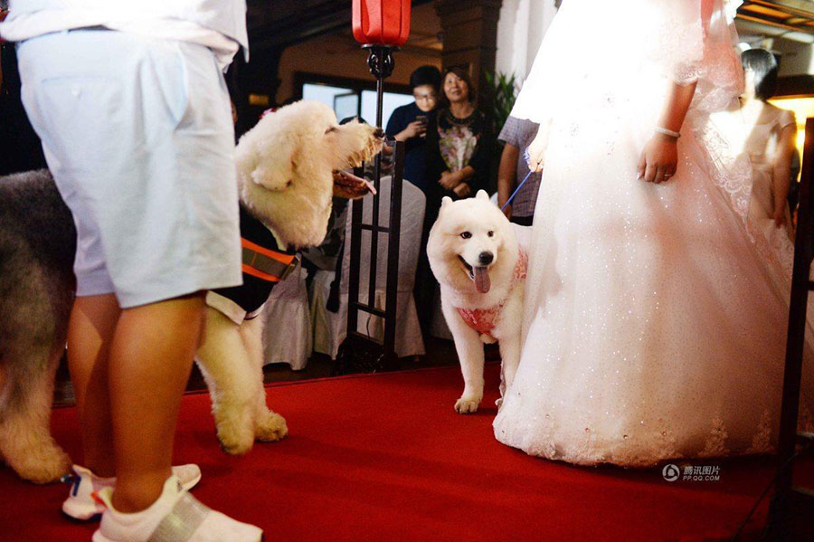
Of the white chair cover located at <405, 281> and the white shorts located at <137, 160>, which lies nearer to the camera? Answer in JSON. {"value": "white shorts"}
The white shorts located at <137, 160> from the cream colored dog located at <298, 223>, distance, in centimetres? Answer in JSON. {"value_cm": 68.7}
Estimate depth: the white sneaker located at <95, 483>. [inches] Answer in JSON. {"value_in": 81.7}
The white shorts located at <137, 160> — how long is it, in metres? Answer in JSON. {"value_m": 0.527}
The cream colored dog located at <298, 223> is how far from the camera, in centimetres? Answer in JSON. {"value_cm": 245.9}
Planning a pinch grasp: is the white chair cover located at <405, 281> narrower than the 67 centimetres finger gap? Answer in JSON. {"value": true}
